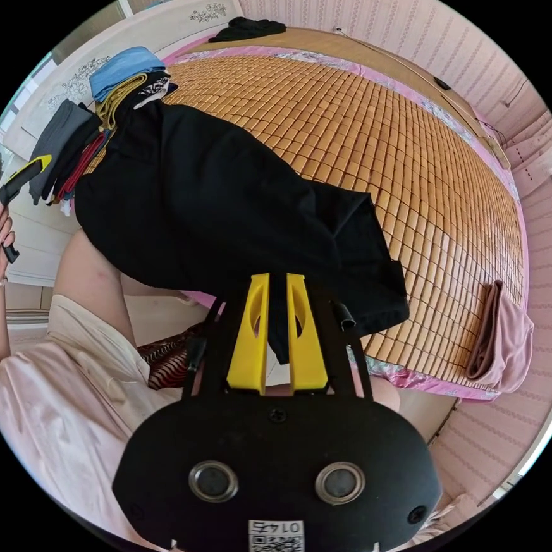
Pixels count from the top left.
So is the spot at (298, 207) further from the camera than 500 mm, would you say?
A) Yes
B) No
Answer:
B
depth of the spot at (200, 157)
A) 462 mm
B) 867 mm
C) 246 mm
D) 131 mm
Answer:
C
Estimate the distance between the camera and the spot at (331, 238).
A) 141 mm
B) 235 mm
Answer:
B
